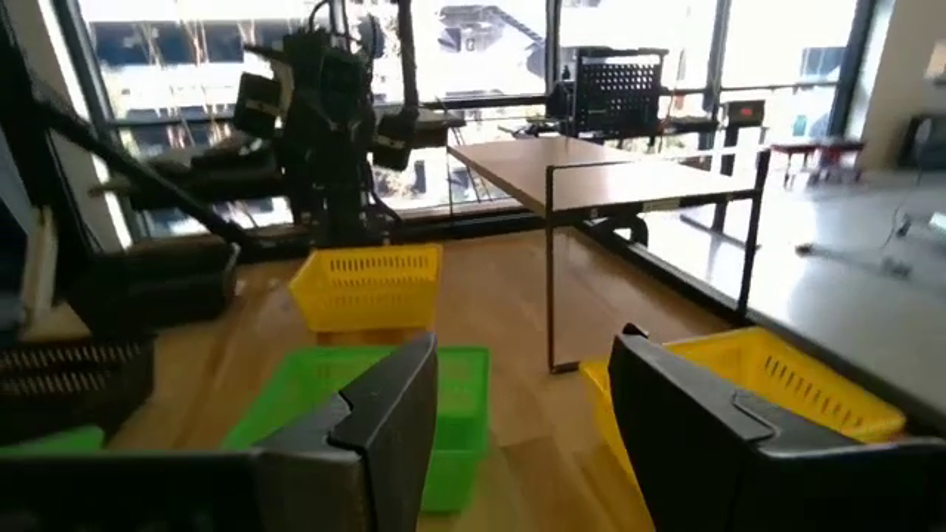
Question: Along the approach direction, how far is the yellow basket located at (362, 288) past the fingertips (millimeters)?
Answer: 353 mm.

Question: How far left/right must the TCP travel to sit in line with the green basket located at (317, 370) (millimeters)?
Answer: Left by 139 mm.

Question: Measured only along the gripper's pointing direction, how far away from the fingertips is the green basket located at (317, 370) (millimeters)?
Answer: 224 mm.

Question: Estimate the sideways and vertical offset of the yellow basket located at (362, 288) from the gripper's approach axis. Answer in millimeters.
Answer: Left by 132 mm and down by 137 mm.

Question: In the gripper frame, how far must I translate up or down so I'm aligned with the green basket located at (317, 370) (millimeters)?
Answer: Down by 150 mm.

